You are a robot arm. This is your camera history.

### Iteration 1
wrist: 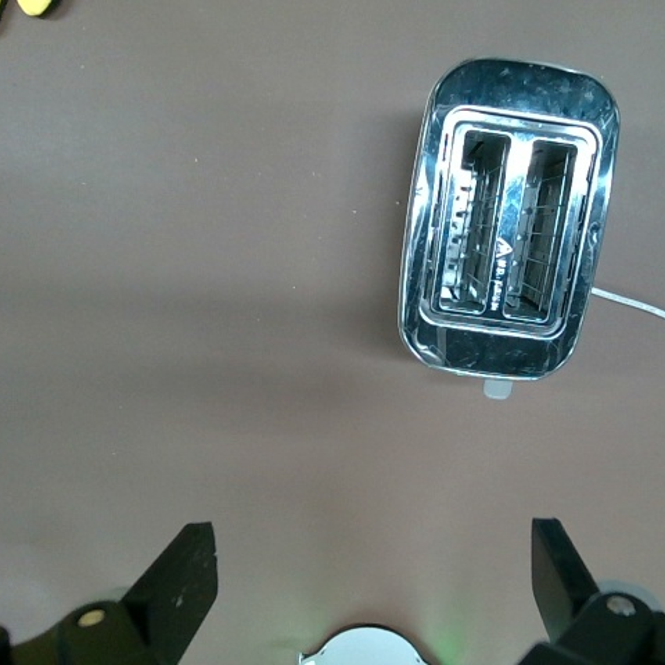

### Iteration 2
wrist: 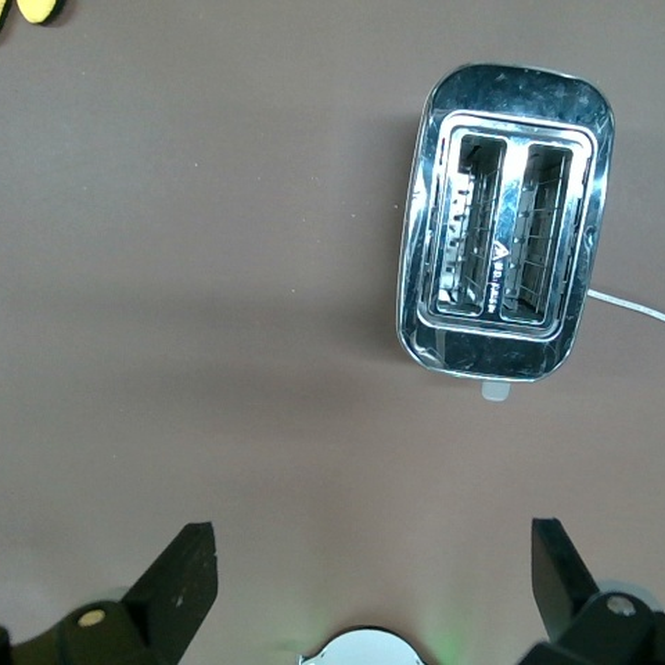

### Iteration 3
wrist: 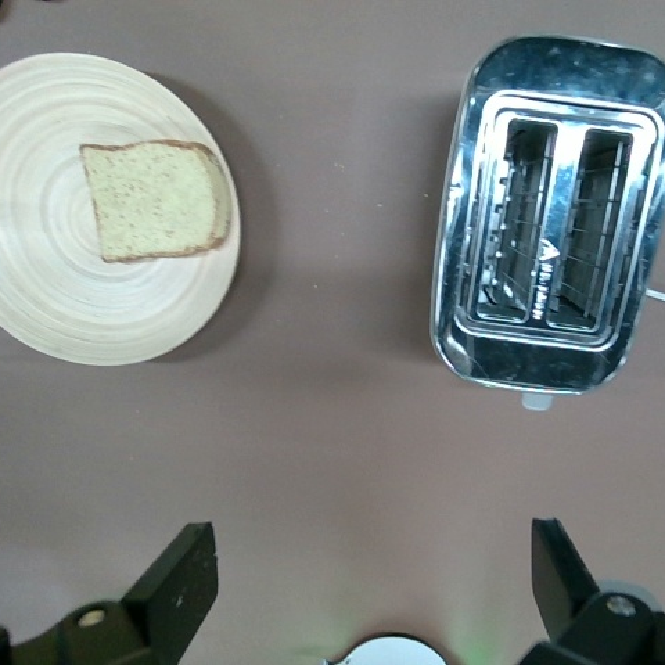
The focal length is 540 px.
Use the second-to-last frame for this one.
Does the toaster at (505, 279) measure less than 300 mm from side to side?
yes
